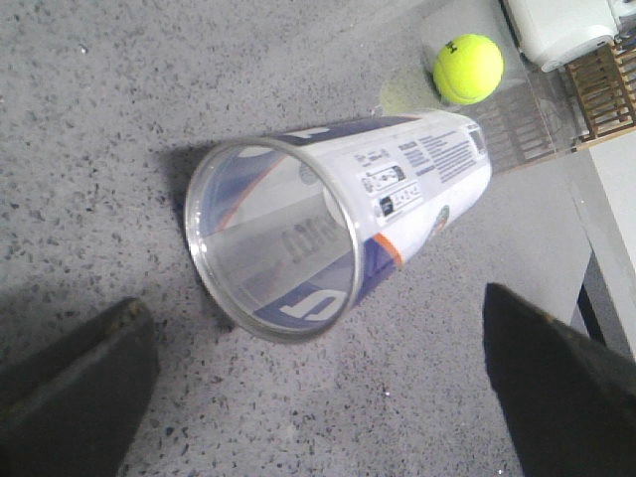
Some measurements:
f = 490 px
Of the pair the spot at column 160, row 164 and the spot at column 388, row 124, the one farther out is the spot at column 388, row 124.
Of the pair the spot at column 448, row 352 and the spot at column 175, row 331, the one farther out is the spot at column 448, row 352.
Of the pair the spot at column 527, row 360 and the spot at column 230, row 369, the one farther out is the spot at column 230, row 369.
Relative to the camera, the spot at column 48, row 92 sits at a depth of 16.5 centimetres.
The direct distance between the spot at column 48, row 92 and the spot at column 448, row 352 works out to 28.6 centimetres.
